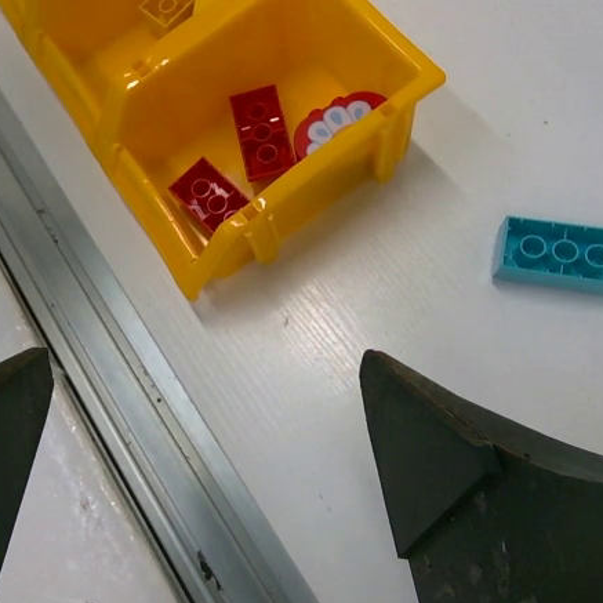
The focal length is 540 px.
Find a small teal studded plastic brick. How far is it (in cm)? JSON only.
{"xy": [576, 257], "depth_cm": 28.7}
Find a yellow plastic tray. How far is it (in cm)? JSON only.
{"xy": [146, 80], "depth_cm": 31.5}
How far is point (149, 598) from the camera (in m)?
0.305
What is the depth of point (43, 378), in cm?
14.5
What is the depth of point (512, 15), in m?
0.358
